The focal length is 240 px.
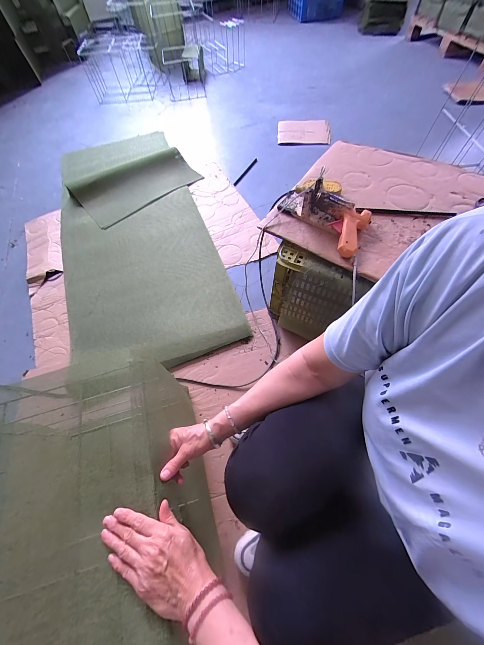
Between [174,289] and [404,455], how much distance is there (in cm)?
90.4

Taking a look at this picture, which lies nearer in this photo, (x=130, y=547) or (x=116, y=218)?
(x=130, y=547)

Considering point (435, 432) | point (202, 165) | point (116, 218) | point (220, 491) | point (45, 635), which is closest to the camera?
point (435, 432)

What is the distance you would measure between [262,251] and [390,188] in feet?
1.72

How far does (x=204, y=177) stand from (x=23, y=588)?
62.13 inches

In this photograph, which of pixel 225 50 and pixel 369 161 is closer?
pixel 369 161

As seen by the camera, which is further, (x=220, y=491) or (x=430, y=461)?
(x=220, y=491)

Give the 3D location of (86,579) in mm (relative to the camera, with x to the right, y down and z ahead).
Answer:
(-215, 356, 334)

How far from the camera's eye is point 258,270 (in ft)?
3.31

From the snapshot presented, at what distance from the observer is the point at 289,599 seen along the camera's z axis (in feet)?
0.89

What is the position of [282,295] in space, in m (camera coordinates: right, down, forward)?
(0.136, -0.091, 0.806)

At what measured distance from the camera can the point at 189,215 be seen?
123.1 centimetres

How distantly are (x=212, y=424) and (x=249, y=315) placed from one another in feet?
1.86

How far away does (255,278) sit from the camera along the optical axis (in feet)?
3.27

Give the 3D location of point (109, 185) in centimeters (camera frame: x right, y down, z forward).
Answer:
(-67.9, -70.7, 124.1)

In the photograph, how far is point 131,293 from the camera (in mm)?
1016

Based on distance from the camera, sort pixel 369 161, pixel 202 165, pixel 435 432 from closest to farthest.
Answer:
pixel 435 432, pixel 369 161, pixel 202 165

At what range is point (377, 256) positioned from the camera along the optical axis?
25.08 inches

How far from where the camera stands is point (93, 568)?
0.34 metres

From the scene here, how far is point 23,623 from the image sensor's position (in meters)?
0.32

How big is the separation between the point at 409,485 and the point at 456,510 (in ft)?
0.16

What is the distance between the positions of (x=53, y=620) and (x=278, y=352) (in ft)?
2.40

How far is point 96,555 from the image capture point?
13.58 inches
